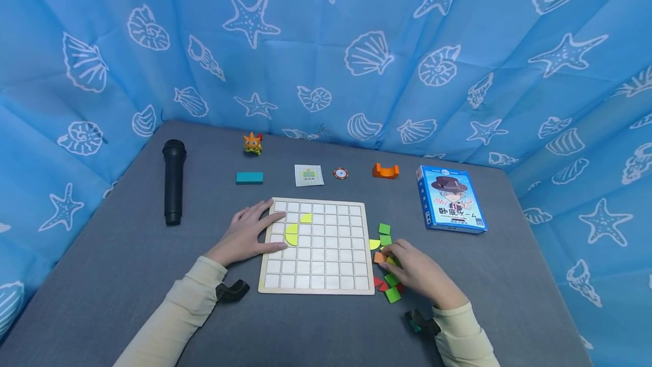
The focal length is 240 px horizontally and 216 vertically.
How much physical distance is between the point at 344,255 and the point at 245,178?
30.4 centimetres

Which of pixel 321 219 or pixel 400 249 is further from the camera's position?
pixel 321 219

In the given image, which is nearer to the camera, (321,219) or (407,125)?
(321,219)

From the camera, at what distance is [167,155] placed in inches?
22.50

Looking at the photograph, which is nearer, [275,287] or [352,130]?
[275,287]

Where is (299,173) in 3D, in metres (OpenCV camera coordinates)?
(-0.057, -0.025, 0.621)

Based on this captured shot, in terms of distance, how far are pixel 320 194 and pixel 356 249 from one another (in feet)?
0.55

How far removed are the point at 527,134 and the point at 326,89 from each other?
0.52 m

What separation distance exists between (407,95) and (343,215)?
33.9 centimetres

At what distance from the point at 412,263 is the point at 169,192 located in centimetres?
51.9

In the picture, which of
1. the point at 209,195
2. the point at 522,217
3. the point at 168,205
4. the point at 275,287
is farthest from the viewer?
the point at 522,217

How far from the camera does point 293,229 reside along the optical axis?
1.733ft

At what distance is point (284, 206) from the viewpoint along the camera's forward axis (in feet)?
1.84

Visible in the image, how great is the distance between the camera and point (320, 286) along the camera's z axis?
46.5 cm

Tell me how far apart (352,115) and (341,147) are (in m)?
0.12

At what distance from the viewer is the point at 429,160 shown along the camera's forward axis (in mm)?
720

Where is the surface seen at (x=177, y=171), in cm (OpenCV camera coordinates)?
(-34.0, -3.0, 57.1)

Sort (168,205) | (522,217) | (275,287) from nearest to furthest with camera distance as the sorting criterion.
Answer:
(275,287) < (168,205) < (522,217)

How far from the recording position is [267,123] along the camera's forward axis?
0.67 m

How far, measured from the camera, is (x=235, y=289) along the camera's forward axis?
42.3 cm

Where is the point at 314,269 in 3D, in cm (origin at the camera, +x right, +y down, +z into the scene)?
(-1.5, 19.4, 48.6)

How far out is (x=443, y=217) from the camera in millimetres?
559

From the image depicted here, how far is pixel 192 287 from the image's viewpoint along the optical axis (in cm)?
38.9
